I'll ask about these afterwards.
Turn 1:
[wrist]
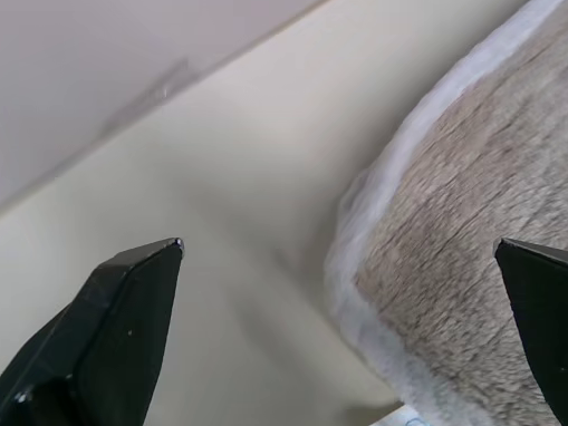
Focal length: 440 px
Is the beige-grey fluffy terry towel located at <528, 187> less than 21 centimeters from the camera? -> Yes
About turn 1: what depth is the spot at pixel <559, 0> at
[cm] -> The camera depth at the spot at pixel <559, 0> is 16.6 centimeters.
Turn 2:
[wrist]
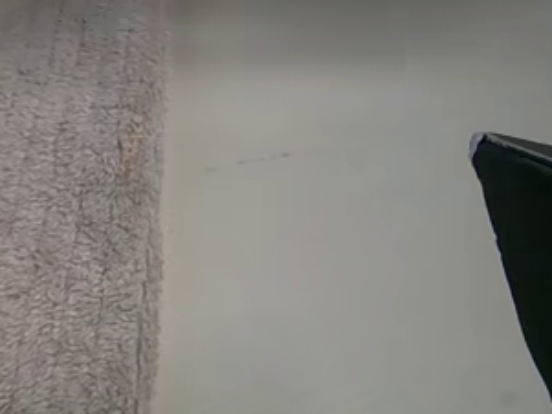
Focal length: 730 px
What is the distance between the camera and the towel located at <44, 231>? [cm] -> The camera depth at the towel located at <44, 231> is 22.6 centimeters.
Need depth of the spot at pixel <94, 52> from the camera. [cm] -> The spot at pixel <94, 52> is at a depth of 27.1 centimeters.
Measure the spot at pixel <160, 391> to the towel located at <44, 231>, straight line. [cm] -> Going straight from the spot at pixel <160, 391> to the towel located at <44, 231> covers 6.4 centimeters.
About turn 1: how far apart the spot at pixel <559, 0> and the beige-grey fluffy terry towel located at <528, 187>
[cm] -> Between the spot at pixel <559, 0> and the beige-grey fluffy terry towel located at <528, 187>, the distance is 8.9 centimeters.
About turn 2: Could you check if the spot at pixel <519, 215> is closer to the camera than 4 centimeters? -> No
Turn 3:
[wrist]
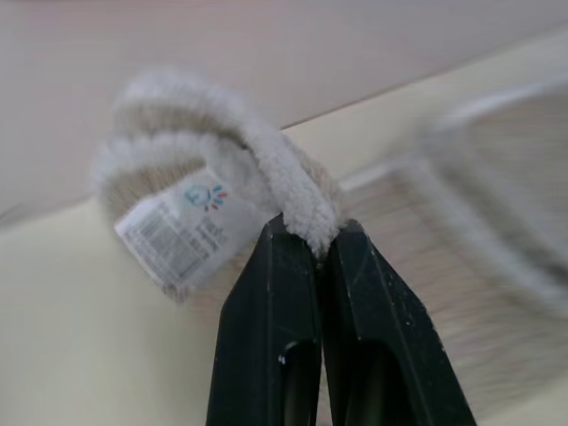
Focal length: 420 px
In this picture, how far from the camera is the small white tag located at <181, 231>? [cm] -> Seen from the camera, the small white tag located at <181, 231> lies at a depth of 11.7 centimeters.
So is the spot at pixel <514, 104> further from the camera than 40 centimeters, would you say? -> No
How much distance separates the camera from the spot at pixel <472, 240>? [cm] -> Measured from the camera, the spot at pixel <472, 240> is 19.1 centimeters away.
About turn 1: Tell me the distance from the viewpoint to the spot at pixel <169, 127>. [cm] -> The distance between the lens and the spot at pixel <169, 127> is 15.1 centimeters.
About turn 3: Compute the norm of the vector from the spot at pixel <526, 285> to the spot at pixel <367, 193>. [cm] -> The spot at pixel <526, 285> and the spot at pixel <367, 193> sit about 8.0 centimeters from each other.
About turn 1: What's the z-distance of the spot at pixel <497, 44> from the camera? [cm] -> Relative to the camera, the spot at pixel <497, 44> sits at a depth of 15.6 centimeters.
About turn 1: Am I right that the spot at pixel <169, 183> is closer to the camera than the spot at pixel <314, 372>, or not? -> No
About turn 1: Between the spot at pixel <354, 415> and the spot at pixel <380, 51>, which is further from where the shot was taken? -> Of the spot at pixel <380, 51> and the spot at pixel <354, 415>, the more remote from the camera is the spot at pixel <380, 51>.
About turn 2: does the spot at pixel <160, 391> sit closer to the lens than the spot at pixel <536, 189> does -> No
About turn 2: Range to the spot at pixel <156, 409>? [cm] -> By my estimate, the spot at pixel <156, 409> is 19.8 centimeters from the camera.
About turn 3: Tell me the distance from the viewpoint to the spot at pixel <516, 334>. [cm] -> The spot at pixel <516, 334> lies at roughly 16.4 centimeters from the camera.
